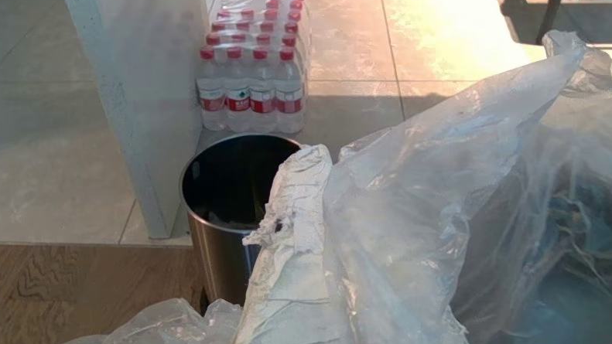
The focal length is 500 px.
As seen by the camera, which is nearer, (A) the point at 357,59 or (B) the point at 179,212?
(B) the point at 179,212

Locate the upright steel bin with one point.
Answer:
(229,223)

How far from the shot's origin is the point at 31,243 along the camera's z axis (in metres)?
0.990

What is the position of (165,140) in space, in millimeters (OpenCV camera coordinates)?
(-274, -61, 968)

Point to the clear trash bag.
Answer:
[534,223]

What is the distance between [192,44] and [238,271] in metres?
0.670

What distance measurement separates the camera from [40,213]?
3.447 feet

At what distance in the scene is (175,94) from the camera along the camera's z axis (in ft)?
3.403

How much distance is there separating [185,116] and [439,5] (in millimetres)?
1110

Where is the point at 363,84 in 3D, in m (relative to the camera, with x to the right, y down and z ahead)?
(0.157, -0.243, 1.421)

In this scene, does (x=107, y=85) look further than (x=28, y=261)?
No

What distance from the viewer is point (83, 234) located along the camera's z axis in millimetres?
1008

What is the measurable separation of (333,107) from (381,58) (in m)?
0.296

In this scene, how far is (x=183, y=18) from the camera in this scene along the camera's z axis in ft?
3.563

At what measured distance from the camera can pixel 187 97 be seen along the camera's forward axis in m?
1.132

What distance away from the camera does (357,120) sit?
129.2cm

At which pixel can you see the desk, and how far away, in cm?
(140, 68), 83.8 cm

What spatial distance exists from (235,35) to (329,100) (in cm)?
31.5

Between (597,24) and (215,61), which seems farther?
(597,24)

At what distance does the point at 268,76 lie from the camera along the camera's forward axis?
1.161m
